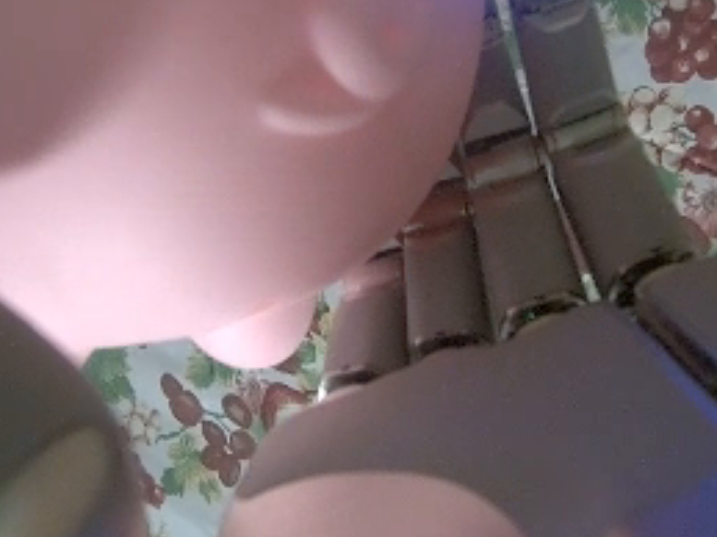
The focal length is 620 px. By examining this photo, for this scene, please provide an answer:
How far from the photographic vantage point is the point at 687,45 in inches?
15.46

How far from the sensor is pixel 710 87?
39.2cm

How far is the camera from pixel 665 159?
410 mm

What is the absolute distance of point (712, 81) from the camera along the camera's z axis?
1.281 feet

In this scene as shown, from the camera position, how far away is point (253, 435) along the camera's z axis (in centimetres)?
61.2

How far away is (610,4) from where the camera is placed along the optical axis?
1.344ft

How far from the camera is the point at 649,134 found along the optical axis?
0.413 meters

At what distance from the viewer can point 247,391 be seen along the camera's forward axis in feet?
1.988
